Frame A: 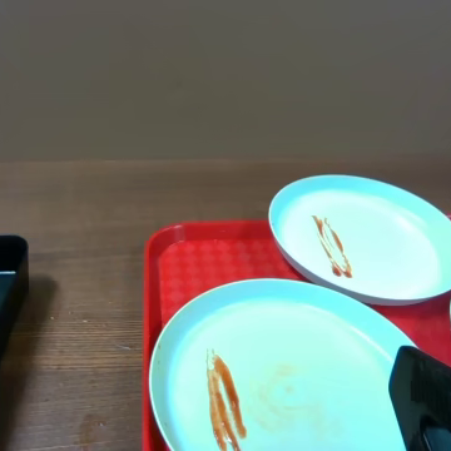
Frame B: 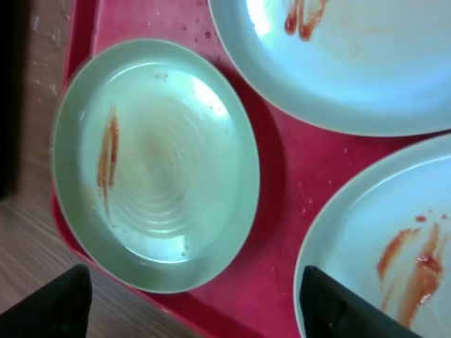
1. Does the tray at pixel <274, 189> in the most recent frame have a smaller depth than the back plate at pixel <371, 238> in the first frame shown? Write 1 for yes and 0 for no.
1
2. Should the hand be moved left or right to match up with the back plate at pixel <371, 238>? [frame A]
right
